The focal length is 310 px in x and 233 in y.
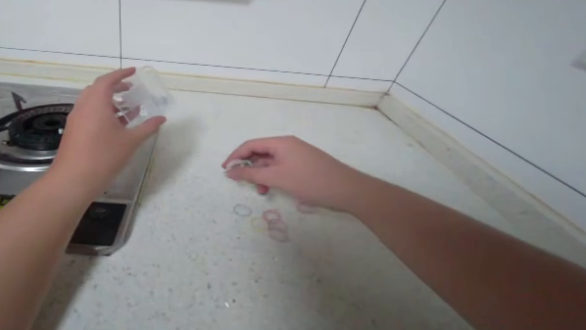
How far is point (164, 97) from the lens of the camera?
52.8 centimetres

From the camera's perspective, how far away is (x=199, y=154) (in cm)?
45.0

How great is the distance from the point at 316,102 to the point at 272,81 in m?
0.111

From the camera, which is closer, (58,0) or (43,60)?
(58,0)

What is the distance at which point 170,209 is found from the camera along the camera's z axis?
35.9cm

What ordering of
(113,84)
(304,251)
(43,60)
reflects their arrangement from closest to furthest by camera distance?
(113,84), (304,251), (43,60)

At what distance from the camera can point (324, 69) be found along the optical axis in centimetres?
67.1

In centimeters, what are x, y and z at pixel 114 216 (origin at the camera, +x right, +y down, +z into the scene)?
(-18.3, 7.9, 31.2)

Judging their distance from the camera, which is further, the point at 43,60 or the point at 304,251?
the point at 43,60

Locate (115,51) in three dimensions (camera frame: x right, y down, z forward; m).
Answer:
(-0.351, -0.297, 0.519)

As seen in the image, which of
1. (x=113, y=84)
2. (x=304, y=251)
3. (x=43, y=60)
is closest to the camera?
(x=113, y=84)

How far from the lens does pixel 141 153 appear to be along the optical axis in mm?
406

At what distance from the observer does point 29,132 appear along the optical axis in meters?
0.350

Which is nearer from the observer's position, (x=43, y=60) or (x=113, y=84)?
(x=113, y=84)

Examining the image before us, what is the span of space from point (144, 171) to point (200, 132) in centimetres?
14.0

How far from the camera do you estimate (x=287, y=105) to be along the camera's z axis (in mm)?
653

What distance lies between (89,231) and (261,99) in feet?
1.503

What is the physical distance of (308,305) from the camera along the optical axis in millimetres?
333

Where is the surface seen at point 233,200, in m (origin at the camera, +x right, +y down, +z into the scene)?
(-0.073, 0.059, 0.403)

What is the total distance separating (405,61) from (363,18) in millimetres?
154

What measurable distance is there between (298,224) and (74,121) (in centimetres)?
28.8

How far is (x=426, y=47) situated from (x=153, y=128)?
1.965 ft

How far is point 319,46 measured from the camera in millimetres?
617
